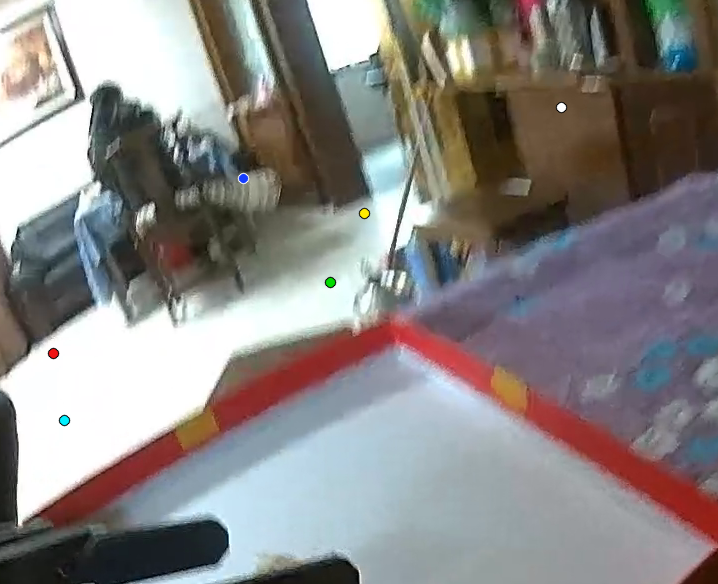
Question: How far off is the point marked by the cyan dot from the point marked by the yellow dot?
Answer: 196 centimeters

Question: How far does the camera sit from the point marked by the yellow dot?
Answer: 358 centimeters

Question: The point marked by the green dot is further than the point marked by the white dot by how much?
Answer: 120 centimeters

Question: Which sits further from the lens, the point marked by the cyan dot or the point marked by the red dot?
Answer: the point marked by the red dot

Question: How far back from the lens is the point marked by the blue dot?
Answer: 322 centimeters

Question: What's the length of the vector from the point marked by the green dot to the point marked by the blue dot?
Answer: 91 centimeters

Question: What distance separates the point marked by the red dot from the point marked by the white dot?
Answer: 336 centimeters

